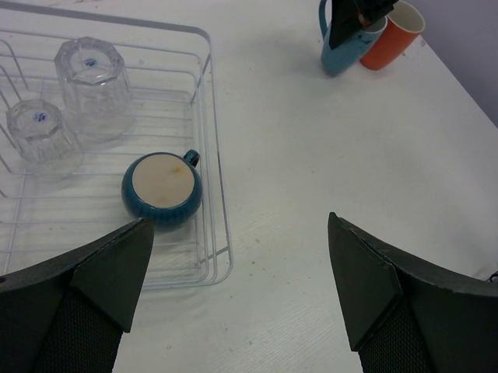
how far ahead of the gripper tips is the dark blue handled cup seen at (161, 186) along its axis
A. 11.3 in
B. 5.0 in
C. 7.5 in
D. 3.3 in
B

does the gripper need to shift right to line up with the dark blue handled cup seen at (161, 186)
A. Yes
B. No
B

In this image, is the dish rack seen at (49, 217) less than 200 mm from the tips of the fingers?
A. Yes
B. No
B

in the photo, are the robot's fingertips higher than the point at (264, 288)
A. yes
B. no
A

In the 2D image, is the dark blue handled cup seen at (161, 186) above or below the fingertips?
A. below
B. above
B

